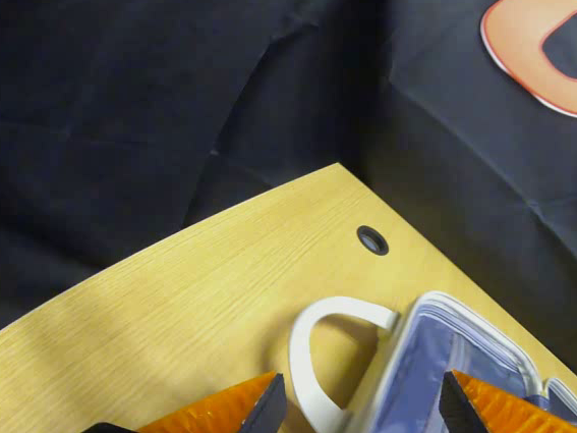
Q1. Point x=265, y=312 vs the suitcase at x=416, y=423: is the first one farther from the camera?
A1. Yes

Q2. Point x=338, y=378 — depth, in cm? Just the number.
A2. 20.6

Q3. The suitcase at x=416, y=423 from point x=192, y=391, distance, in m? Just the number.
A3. 0.142

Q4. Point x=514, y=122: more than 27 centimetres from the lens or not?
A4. Yes

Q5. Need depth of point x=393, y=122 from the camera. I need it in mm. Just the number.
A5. 442

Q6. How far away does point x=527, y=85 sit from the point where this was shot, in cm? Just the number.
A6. 32.8

